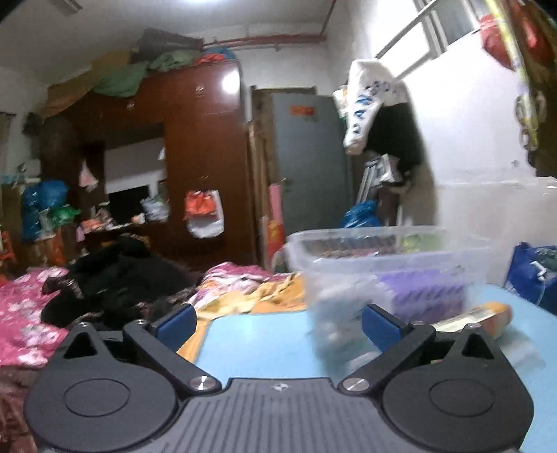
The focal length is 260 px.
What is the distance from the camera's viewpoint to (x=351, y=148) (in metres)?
1.255

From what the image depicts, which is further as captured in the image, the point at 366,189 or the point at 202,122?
the point at 202,122

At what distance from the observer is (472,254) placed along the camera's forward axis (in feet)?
0.778

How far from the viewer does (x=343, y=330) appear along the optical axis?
0.270 metres

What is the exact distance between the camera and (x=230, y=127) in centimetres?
225.0

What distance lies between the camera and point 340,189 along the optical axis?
9.123ft

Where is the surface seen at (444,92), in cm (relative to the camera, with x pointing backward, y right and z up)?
(-92.4, 83.1, 77.9)

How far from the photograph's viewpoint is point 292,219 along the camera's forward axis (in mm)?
2768

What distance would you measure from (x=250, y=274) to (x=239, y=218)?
124.7 cm

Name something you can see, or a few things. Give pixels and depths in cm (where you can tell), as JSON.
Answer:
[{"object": "light blue table", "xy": [265, 342], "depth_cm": 33.4}, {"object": "blue bag", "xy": [533, 277]}, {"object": "orange tube", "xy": [487, 315], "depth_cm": 20.2}, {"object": "clear plastic basket", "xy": [390, 258]}, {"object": "brown wardrobe", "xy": [195, 157], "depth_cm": 229.2}, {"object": "grey door", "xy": [310, 164], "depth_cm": 268.1}]

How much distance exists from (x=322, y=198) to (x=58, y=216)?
2936 mm

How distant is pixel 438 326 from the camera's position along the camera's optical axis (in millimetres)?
207

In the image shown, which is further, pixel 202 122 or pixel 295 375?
pixel 202 122

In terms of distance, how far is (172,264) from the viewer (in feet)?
4.389

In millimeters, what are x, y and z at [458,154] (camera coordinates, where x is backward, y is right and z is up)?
(-958, 856, 445)

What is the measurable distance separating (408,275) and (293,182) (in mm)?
2555

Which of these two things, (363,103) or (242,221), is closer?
(363,103)

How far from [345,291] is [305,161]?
2.612 meters
